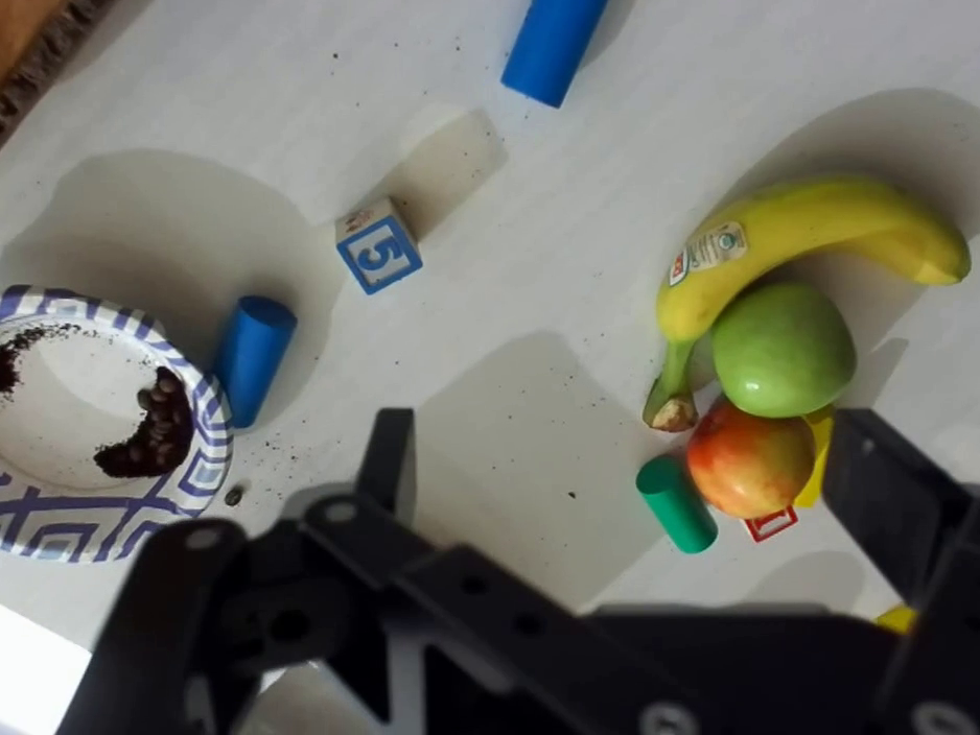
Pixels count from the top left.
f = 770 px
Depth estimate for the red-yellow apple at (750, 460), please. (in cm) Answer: 40.1 centimetres or so.
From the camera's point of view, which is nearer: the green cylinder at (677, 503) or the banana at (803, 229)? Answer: The banana is the nearer one.
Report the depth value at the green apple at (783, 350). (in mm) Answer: Maybe 380 millimetres.
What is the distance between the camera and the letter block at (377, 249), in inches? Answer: The camera is 13.7 inches from the letter block at (377, 249).
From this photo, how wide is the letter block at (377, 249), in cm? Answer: Something like 3.2 centimetres.
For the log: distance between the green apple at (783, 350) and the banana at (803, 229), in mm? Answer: Estimated: 60 millimetres.
